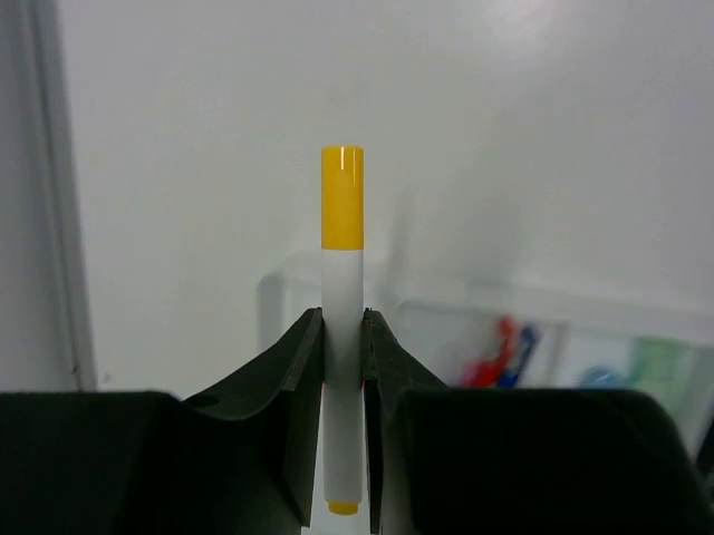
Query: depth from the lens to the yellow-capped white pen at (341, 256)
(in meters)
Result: about 0.128 meters
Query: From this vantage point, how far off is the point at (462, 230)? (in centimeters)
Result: about 27.9 centimeters
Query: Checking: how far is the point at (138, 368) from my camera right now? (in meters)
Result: about 0.403 meters
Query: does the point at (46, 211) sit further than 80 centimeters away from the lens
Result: no
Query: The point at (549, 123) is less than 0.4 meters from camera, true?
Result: yes
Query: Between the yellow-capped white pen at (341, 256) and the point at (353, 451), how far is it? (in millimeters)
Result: about 61 millimeters
